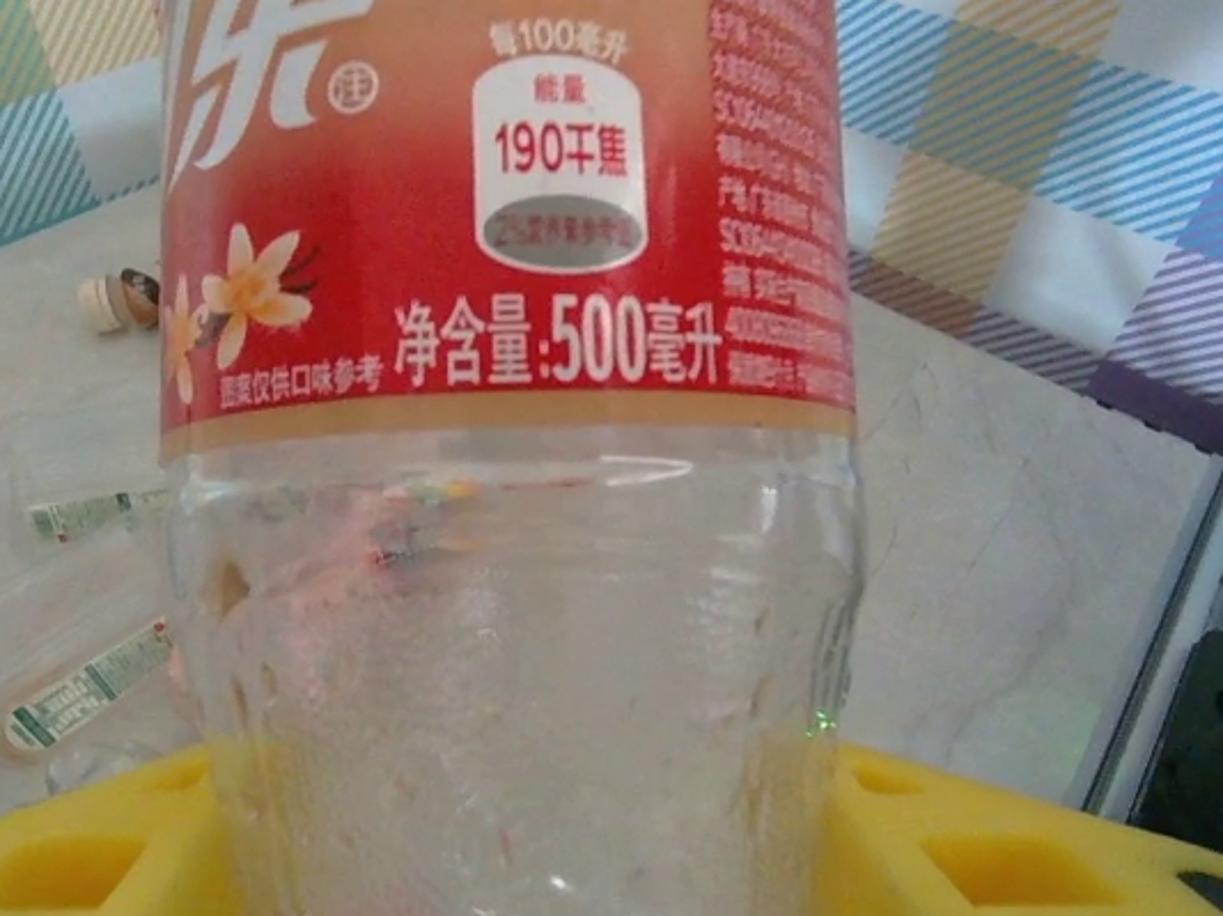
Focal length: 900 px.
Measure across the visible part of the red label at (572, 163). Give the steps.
True span ≈ 5.6 cm
Opposite edges: (165, 172), (838, 158)
Span in pixels = √((838 − 165)² + (172 − 158)²) = 673 px
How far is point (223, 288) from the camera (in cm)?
6.6
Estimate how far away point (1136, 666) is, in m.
0.421
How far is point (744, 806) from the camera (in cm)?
6.6
